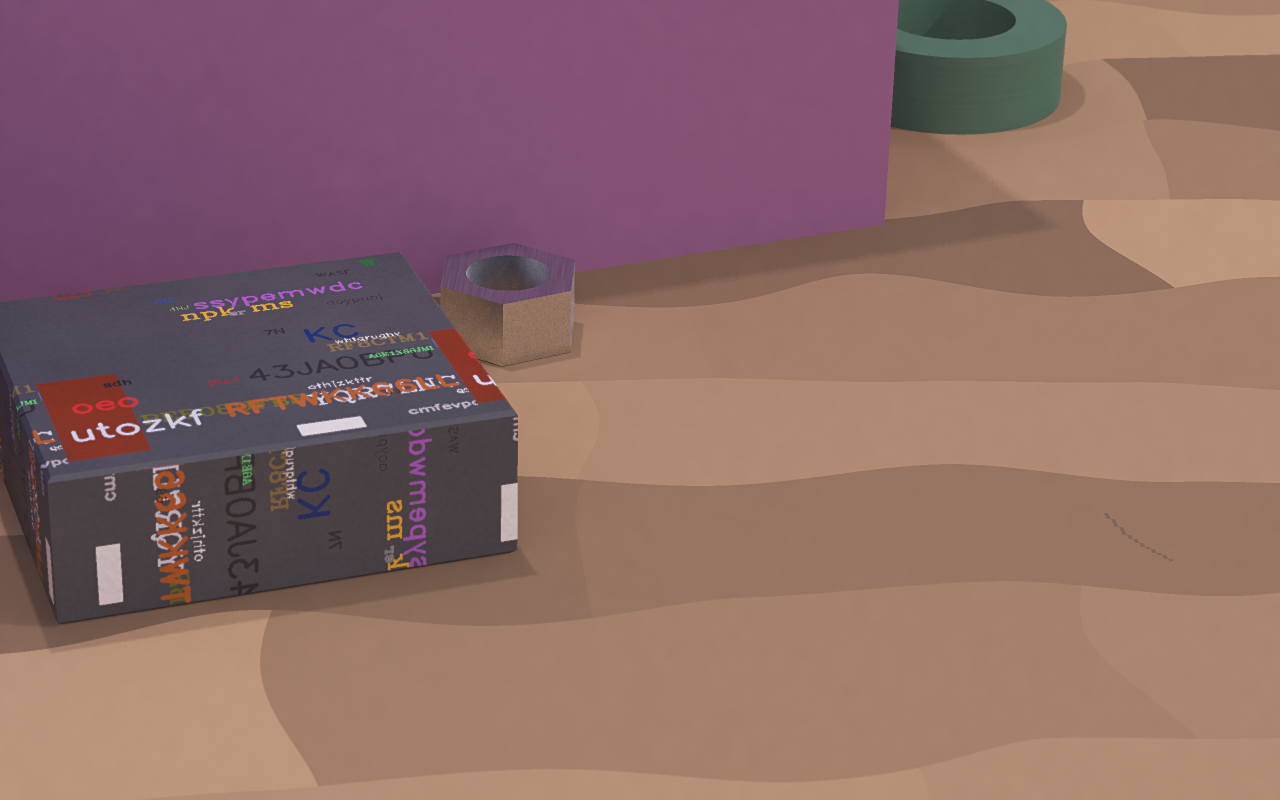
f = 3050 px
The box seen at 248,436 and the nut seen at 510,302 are 9.6 cm apart.
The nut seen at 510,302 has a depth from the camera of 59.1 cm.
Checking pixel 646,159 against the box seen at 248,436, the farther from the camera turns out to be pixel 646,159.
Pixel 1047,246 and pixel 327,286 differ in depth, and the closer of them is pixel 327,286.
